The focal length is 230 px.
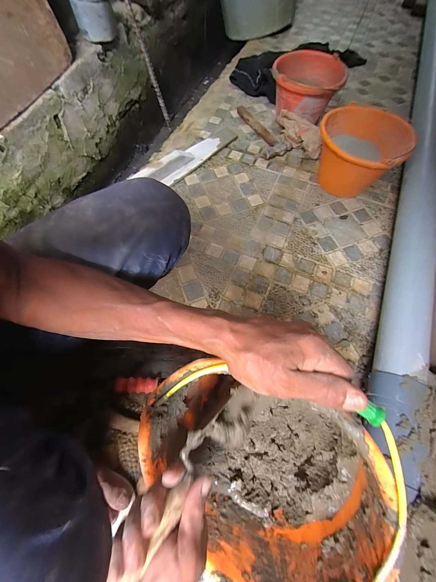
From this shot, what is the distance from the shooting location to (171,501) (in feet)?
0.853

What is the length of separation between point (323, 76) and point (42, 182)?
3.389ft

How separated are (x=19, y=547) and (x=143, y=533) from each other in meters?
0.169

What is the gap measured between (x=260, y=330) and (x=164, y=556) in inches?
9.29

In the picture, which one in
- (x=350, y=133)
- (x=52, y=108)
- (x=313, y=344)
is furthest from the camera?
(x=350, y=133)

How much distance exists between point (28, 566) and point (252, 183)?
86.5 centimetres

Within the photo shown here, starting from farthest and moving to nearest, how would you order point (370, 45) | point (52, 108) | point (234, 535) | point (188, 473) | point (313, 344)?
1. point (370, 45)
2. point (52, 108)
3. point (234, 535)
4. point (188, 473)
5. point (313, 344)

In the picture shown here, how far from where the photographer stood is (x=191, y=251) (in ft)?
2.198

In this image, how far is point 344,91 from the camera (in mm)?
1014

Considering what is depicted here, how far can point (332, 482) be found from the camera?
31.4cm

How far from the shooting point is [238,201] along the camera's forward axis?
2.464 ft

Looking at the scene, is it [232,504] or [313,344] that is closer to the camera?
[313,344]

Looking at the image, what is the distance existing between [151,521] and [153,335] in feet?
0.607

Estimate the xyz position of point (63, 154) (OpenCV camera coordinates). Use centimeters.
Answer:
(-50.8, -45.0, 77.5)

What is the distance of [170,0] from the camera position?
101.8cm

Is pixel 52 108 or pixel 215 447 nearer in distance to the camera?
pixel 215 447

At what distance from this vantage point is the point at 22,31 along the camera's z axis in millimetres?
585

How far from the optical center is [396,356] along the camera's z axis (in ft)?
1.534

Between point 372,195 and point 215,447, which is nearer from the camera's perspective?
point 215,447

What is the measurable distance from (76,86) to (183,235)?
0.811m

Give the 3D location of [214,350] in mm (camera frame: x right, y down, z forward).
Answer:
(-4, 58, 228)

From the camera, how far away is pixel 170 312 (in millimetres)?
236

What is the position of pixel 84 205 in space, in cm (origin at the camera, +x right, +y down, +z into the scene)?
(-16.2, -10.4, 28.5)
